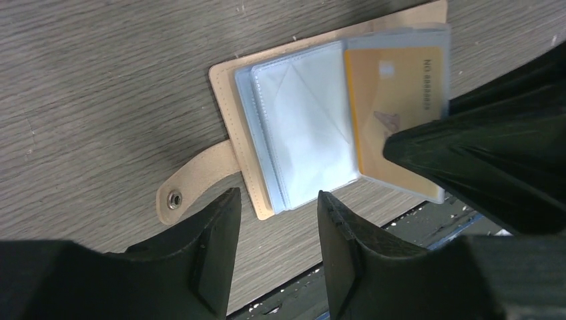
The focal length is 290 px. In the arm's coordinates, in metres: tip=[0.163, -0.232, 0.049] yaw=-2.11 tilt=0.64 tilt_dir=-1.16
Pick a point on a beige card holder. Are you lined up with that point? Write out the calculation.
Beige card holder: pixel (229, 158)
Going straight down, the gripper lands at: (254, 171)
Gap right in the picture ≈ -0.016 m
Gap up in the picture ≈ 0.010 m
Picture right, in the arm's axes = (cos(yaw), sin(yaw)) = (cos(-2.11), sin(-2.11)) = (-0.513, -0.858)
Picture up, in the arm's axes = (-sin(yaw), cos(yaw)) = (0.858, -0.513)
Move = gap right × picture right + gap up × picture up = -0.016 × (-0.513, -0.858) + 0.010 × (0.858, -0.513) = (0.017, 0.009) m
New position = tip + move = (0.163, -0.232) + (0.017, 0.009) = (0.180, -0.223) m
Distance to move = √(0.017² + 0.009²) = 0.019 m
Lined up (within 0.02 m)? 0.019 < 0.02, so yes
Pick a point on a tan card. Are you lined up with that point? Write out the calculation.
Tan card: pixel (396, 85)
Going straight down, the gripper lands at: (254, 171)
Gap right in the picture ≈ 0.064 m
Gap up in the picture ≈ 0.055 m
Picture right, in the arm's axes = (cos(yaw), sin(yaw)) = (cos(-2.11), sin(-2.11)) = (-0.513, -0.858)
Picture up, in the arm's axes = (-sin(yaw), cos(yaw)) = (0.858, -0.513)
Move = gap right × picture right + gap up × picture up = 0.064 × (-0.513, -0.858) + 0.055 × (0.858, -0.513) = (0.014, -0.083) m
New position = tip + move = (0.163, -0.232) + (0.014, -0.083) = (0.177, -0.315) m
Distance to move = √(0.014² + (-0.083)²) = 0.084 m
Lined up (within 0.02 m)? 0.084 ≥ 0.02, so no
